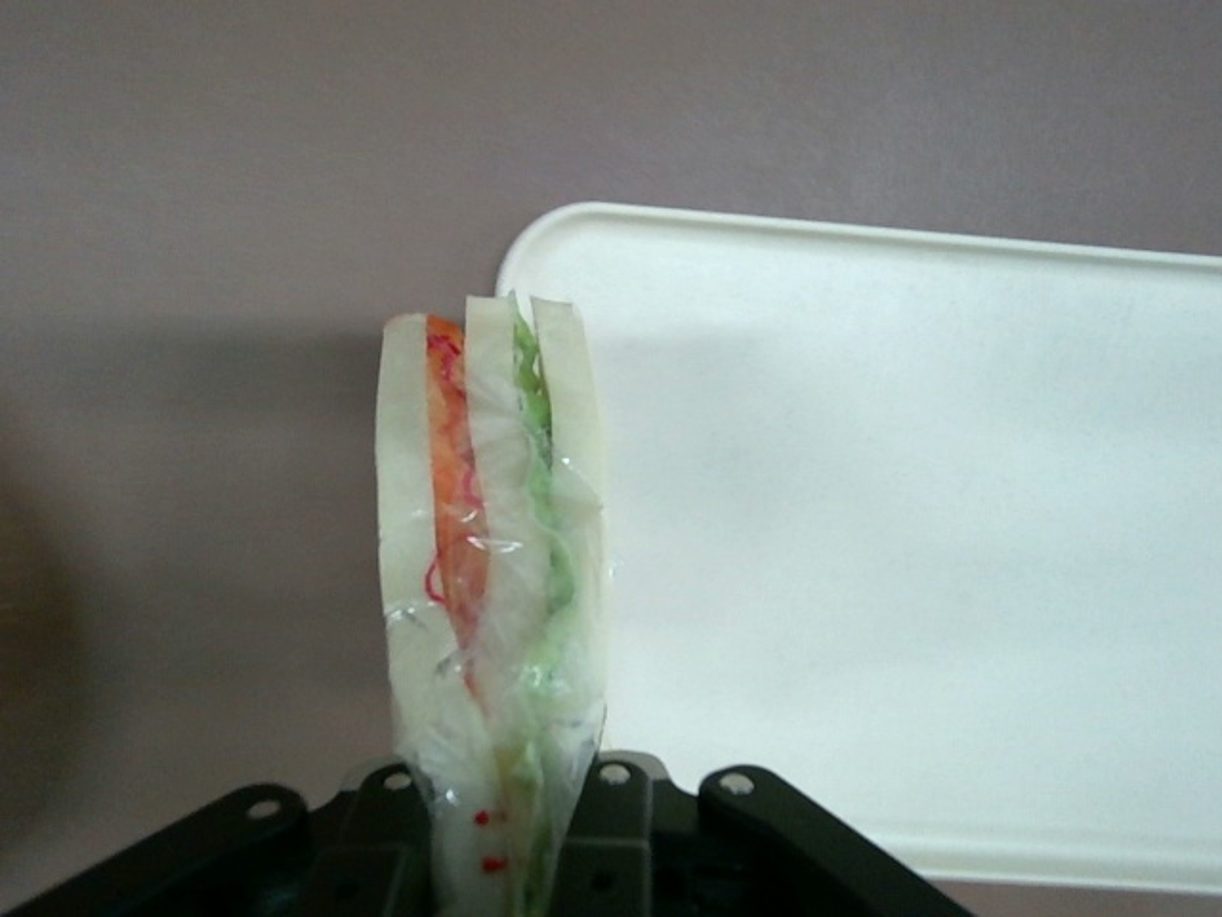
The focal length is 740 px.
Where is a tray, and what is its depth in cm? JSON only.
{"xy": [917, 535], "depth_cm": 30.2}
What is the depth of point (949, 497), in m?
0.30
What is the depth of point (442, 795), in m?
0.12
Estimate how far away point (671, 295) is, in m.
0.28
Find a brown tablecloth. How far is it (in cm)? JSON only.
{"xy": [231, 289], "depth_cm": 27.6}
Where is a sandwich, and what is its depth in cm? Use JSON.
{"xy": [493, 631], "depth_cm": 14.2}
